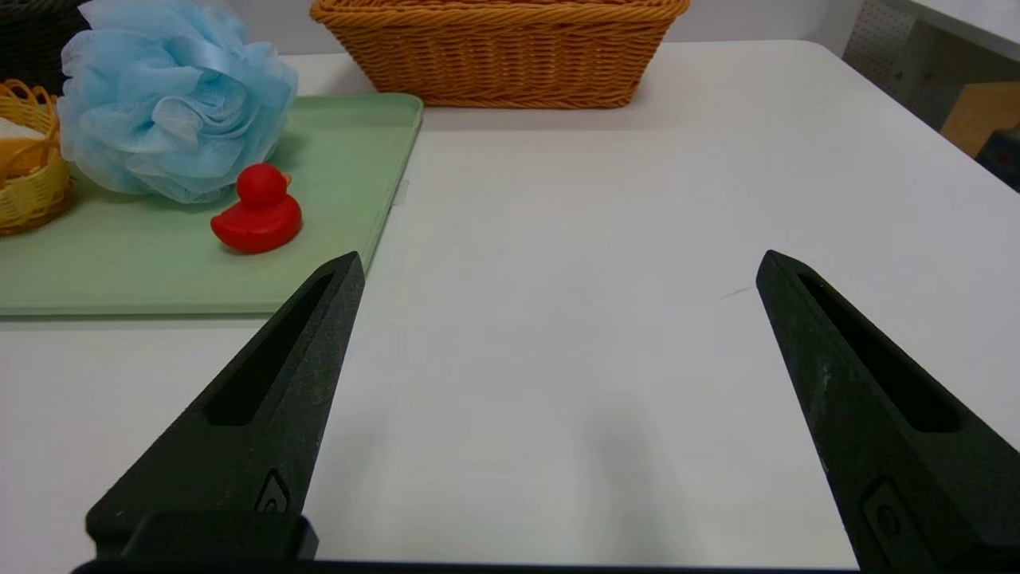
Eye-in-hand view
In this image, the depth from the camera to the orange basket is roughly 40.3 cm.
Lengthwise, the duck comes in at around 5.3 cm.
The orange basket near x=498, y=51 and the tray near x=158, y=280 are 28.5 cm apart.
